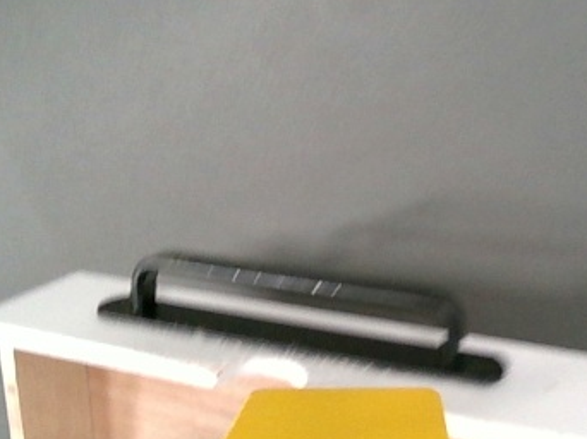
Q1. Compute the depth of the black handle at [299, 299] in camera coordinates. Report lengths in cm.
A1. 32.7 cm, roughly.

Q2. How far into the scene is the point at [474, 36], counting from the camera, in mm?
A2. Approximately 378 mm.

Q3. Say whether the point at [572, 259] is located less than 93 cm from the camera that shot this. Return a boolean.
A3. True

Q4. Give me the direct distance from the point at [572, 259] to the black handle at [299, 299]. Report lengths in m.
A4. Estimated: 0.178 m.

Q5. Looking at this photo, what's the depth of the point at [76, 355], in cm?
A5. Estimated at 30.6 cm.

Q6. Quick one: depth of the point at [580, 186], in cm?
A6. It's roughly 37.6 cm from the lens.

